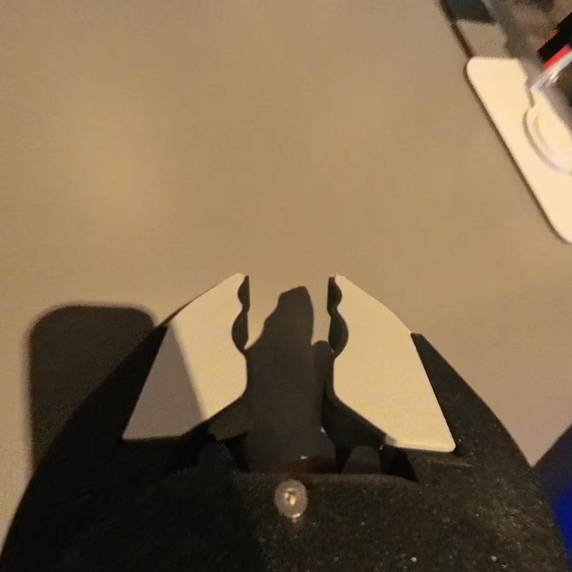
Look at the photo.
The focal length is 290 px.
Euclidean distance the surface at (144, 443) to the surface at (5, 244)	126mm.
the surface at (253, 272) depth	165mm.
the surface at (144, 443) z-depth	59mm.
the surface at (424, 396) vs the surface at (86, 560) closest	The surface at (86, 560).
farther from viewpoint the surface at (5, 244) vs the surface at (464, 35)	The surface at (464, 35).
